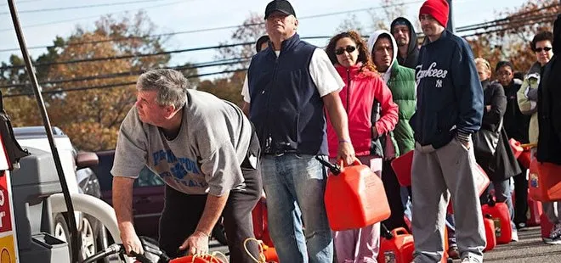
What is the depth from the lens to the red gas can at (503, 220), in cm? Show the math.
Opposite edges: (495, 202), (504, 243)
Physical span parallel to the image plane ≈ 37.2 cm
Span in pixels = √((504 − 495)² + (243 − 202)²) = 42 px
Focal length ≈ 1270 px
Depth = focal length × physical span ÷ span in pixels = 1270 × 37.2 ÷ 42 = 1124.9 cm
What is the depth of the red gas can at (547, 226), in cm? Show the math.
Opposite edges: (544, 213), (546, 237)
Physical span parallel to the image plane ≈ 21.1 cm
Span in pixels = √((546 − 544)² + (237 − 213)²) = 24 px
Depth = focal length × physical span ÷ span in pixels = 1270 × 21.1 ÷ 24 = 1116.5 cm
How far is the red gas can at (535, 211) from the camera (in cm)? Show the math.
Opposite edges: (529, 197), (529, 226)
Physical span parallel to the image plane ≈ 32.3 cm
Span in pixels = 226 − 197 = 29 px
Depth = focal length × physical span ÷ span in pixels = 1270 × 32.3 ÷ 29 = 1414.5 cm
